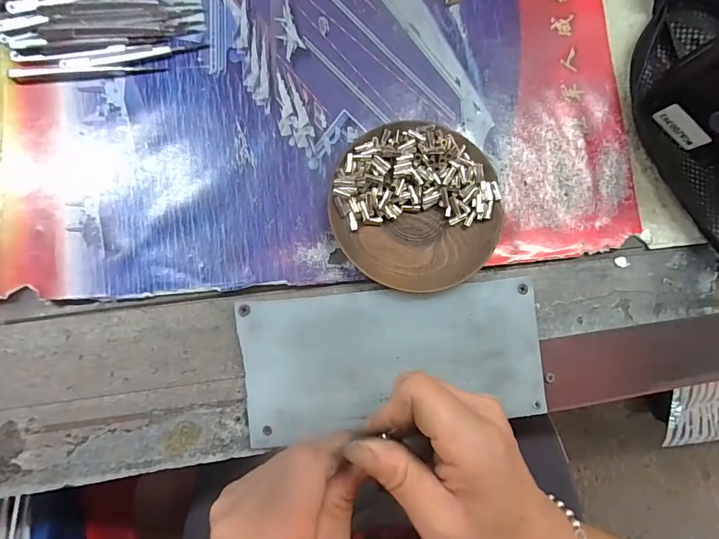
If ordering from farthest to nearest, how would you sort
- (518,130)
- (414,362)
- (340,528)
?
1. (518,130)
2. (414,362)
3. (340,528)

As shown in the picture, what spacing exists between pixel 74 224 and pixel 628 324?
38.9 cm

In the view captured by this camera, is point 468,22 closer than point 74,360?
No

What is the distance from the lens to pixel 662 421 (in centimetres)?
87.5

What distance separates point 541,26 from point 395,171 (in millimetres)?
176

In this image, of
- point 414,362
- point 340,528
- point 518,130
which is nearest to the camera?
point 340,528

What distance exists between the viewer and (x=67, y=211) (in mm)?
277

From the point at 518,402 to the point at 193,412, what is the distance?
0.215 meters

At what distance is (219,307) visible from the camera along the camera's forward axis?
0.906ft

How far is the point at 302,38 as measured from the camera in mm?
296

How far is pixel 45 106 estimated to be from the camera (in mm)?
285

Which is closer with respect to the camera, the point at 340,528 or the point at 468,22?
the point at 340,528

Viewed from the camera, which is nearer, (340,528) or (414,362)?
(340,528)

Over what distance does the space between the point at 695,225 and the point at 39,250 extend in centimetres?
46.0

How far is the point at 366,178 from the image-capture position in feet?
0.890

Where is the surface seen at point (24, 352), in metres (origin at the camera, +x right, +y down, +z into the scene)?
(-0.205, 0.052, 0.268)

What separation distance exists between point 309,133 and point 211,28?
10.1cm

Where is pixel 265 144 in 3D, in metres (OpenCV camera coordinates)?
(-0.064, -0.087, 0.288)

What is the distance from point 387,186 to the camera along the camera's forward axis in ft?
0.888

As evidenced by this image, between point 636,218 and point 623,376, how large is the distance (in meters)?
0.119

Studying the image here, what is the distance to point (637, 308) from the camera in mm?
287

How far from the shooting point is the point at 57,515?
384 millimetres

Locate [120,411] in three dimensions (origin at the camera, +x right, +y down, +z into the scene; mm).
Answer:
(-150, 90, 269)
